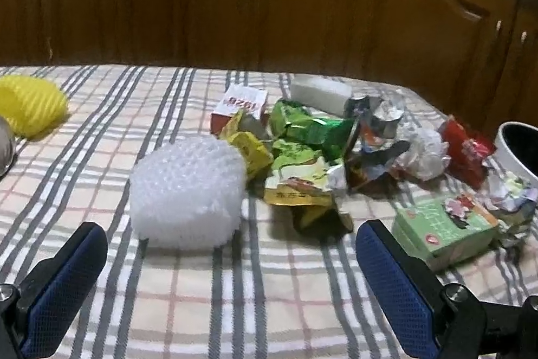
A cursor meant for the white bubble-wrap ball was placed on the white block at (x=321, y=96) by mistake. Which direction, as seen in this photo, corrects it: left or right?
left

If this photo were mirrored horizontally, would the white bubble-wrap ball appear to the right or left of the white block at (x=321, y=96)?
right

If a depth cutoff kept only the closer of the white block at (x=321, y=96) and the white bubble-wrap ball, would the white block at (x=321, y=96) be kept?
no

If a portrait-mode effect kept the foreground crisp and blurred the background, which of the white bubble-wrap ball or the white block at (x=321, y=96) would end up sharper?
the white bubble-wrap ball

